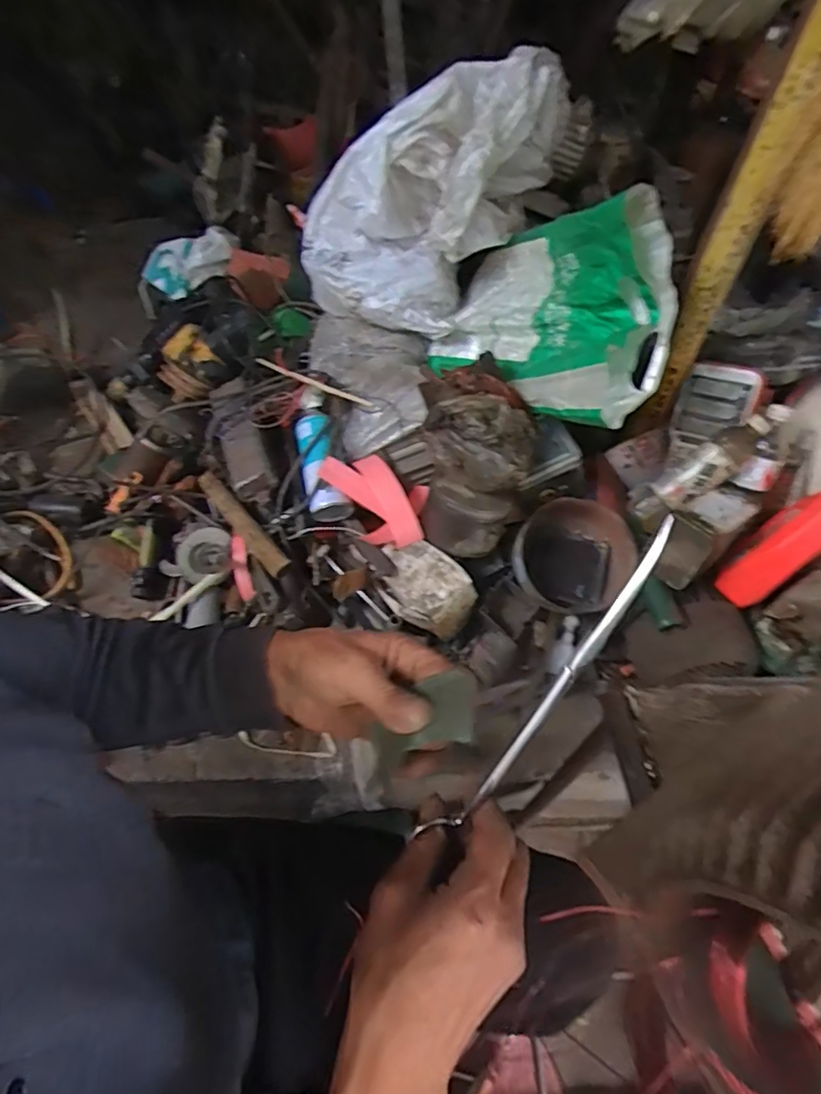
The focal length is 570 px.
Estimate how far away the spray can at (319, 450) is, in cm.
91.3
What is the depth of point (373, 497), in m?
0.90
